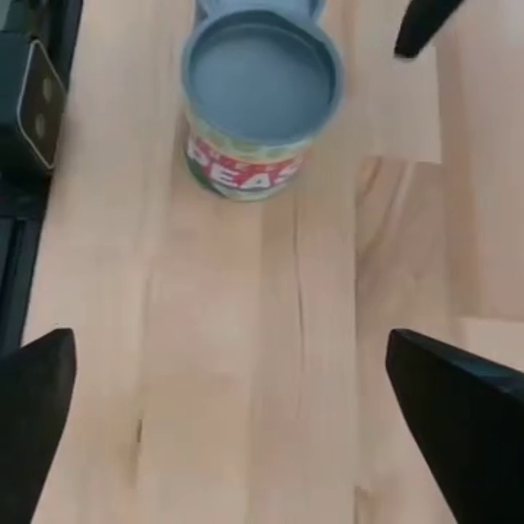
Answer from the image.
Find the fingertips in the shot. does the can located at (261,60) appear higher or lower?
Higher
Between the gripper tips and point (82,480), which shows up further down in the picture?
Point (82,480)
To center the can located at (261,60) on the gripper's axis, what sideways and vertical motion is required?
1.7 cm right; 6.6 cm up
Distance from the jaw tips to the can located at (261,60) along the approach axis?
Around 11.4 cm
